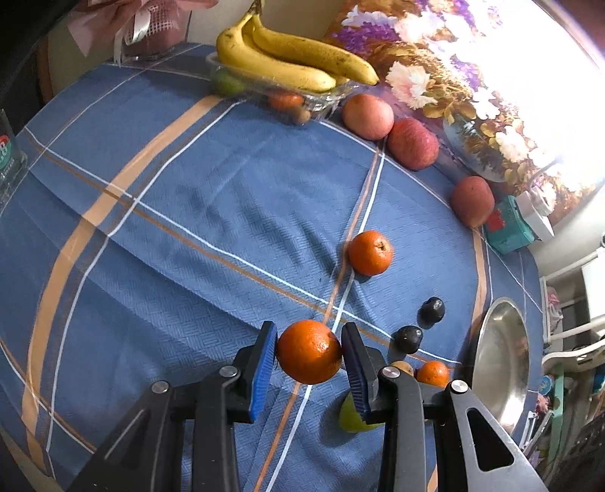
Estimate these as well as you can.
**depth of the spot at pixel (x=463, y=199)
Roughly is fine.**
Approximately 28 cm.

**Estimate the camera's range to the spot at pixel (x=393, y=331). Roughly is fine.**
Approximately 20 cm.

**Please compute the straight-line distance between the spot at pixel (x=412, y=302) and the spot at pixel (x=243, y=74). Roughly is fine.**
It's about 32 cm.

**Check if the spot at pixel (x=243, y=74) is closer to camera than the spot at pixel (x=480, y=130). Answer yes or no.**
yes

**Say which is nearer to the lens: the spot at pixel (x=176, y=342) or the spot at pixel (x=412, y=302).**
The spot at pixel (x=176, y=342), by the look of it.

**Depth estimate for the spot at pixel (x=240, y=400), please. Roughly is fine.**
6 cm or so.

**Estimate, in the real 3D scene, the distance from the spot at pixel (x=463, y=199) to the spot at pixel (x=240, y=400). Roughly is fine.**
About 37 cm.

